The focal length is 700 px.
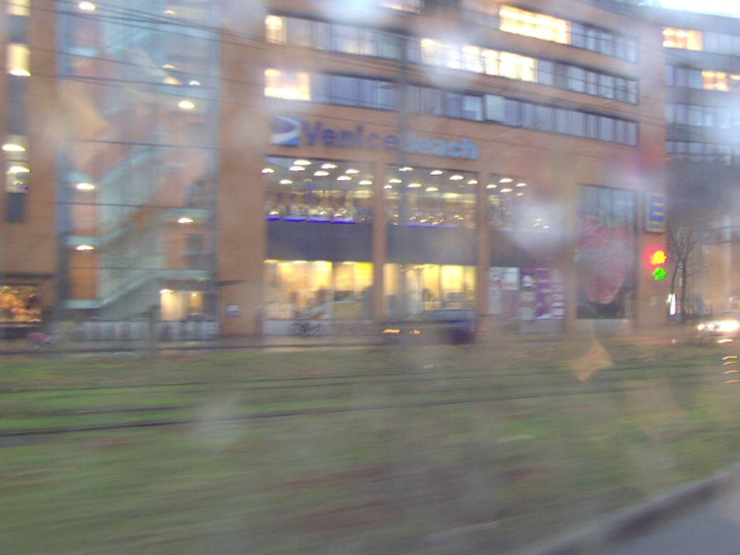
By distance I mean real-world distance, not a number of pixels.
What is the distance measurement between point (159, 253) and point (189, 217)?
2367mm

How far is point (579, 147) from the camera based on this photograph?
169ft

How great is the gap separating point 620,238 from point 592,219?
351 centimetres

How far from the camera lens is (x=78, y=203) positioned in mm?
39246

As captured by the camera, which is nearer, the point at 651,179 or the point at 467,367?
the point at 467,367

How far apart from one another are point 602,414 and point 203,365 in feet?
35.7

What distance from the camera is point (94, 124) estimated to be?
36.3m

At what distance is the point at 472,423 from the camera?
843 centimetres

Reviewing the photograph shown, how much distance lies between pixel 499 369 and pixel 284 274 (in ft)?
90.4

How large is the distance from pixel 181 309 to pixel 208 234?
4.08 metres

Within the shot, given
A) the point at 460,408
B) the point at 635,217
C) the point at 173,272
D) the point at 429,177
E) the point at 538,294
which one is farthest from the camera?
the point at 635,217

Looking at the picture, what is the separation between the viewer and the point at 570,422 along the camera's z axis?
26.5 feet

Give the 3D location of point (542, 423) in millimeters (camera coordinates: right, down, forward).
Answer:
(2068, 1676, 8304)

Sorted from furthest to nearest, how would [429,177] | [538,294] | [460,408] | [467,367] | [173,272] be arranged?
[538,294] > [173,272] > [467,367] > [460,408] > [429,177]

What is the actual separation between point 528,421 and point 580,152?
152 ft

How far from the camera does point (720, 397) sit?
33.6ft

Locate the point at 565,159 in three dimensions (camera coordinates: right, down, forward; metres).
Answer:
(14.21, -8.21, 50.60)

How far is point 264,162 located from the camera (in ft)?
138

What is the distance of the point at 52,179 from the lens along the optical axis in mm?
39000

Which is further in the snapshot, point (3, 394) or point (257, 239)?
point (257, 239)

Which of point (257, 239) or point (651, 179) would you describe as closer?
point (257, 239)

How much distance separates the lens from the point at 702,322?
28.5 meters

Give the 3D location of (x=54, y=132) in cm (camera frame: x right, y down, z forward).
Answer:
(-1745, -769, 3909)
